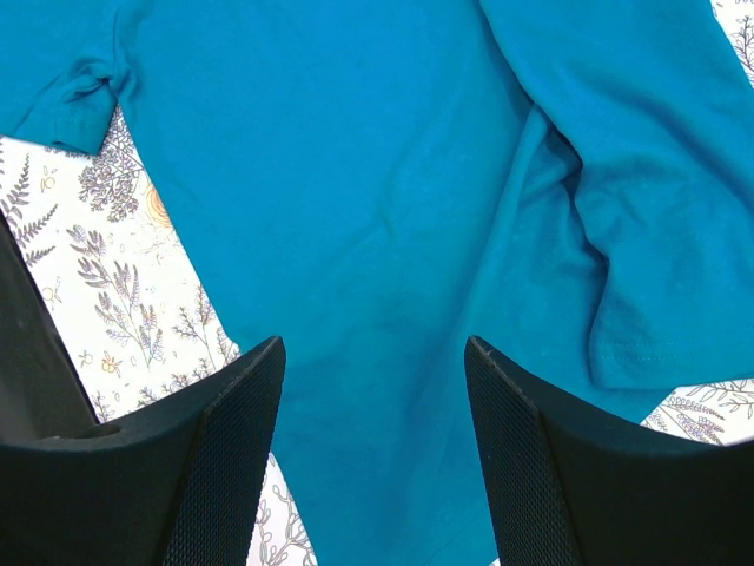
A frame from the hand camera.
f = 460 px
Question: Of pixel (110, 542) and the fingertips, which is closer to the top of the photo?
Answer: the fingertips

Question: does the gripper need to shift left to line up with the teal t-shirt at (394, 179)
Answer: no

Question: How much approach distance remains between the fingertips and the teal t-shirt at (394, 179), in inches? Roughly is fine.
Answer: 5in

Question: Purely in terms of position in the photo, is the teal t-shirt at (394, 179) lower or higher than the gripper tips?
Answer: higher

